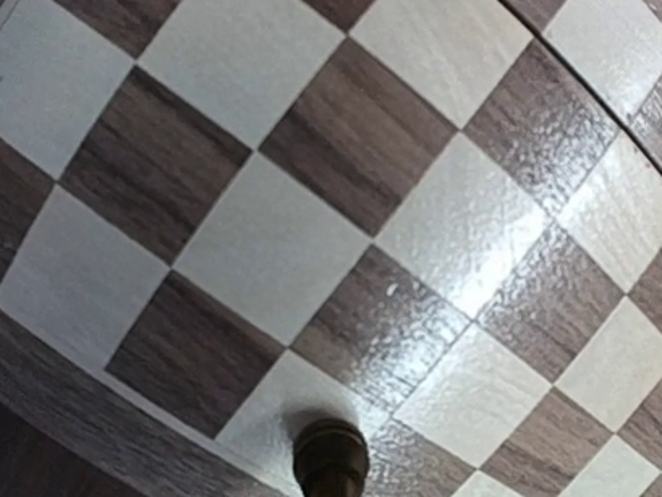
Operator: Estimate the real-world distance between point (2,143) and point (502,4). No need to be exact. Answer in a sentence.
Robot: A straight line from point (2,143) to point (502,4) would be 11 cm long.
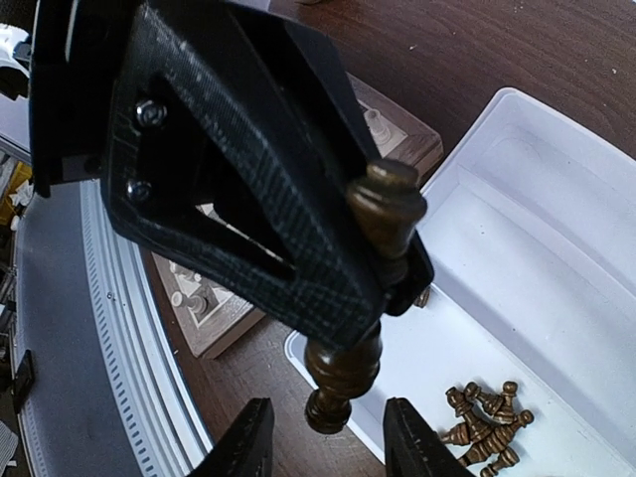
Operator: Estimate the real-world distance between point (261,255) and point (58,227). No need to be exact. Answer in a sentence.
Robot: A straight line from point (261,255) to point (58,227) would be 73 cm long.
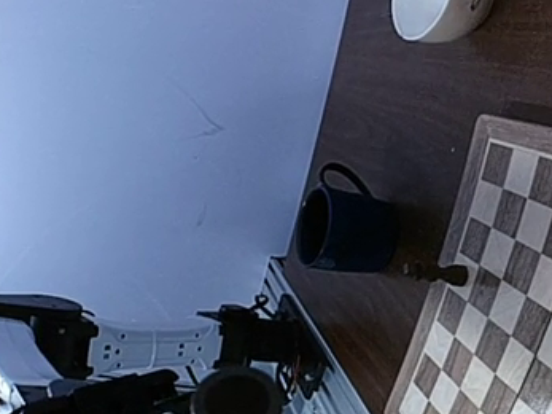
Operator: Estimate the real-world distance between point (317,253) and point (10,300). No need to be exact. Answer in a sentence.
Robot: A straight line from point (317,253) to point (10,300) would be 33 cm long.
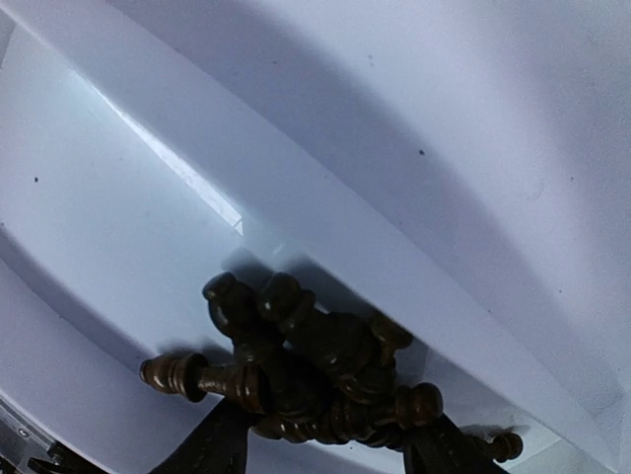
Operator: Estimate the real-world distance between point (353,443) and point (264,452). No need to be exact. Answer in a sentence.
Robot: A straight line from point (353,443) to point (264,452) would be 3 cm long.
